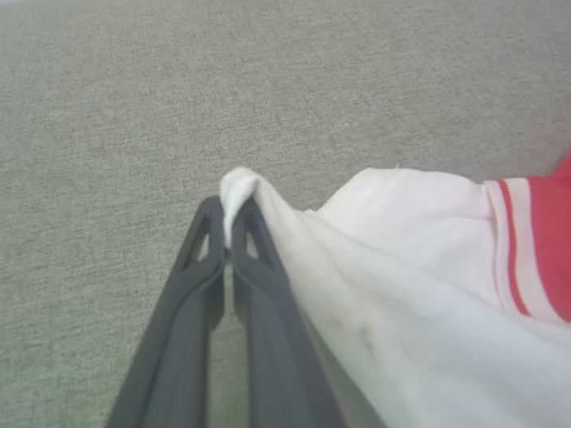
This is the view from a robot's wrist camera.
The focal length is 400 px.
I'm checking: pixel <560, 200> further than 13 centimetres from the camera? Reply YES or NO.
YES
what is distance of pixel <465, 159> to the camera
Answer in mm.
~185 millimetres
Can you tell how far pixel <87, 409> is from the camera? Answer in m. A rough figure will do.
~0.12 metres
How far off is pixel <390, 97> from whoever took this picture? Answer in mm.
~208 millimetres
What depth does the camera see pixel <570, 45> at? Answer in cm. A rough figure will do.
~24 centimetres
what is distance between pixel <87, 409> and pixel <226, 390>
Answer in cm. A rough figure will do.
~4 centimetres
